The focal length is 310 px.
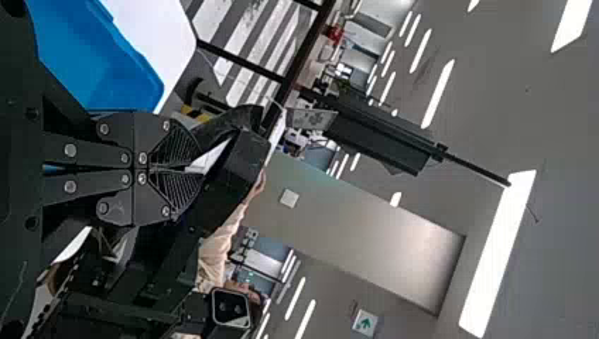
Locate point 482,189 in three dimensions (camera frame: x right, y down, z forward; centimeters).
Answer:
(170.1, 20.2, 283.2)

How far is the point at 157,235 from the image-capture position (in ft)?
0.745

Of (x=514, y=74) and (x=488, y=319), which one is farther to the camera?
(x=514, y=74)

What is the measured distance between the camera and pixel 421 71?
6339 millimetres

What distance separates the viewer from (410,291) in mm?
2604

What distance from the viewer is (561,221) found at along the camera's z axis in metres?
1.947

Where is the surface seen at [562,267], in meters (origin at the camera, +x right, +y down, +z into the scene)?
(1.575, 0.596, 1.813)

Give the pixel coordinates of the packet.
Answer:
(208, 157)

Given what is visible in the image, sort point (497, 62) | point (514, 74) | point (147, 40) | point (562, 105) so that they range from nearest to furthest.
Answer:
point (147, 40) < point (562, 105) < point (514, 74) < point (497, 62)

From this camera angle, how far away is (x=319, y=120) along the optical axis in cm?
167.2

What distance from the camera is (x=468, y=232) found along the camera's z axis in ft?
8.970

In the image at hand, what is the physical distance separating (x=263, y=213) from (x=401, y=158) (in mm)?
1267

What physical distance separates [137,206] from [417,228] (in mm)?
2782

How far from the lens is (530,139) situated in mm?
2534

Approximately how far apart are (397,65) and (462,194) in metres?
5.481

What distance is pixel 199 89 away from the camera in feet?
8.825

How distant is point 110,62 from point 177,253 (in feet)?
1.389

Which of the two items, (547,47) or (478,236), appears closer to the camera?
(478,236)
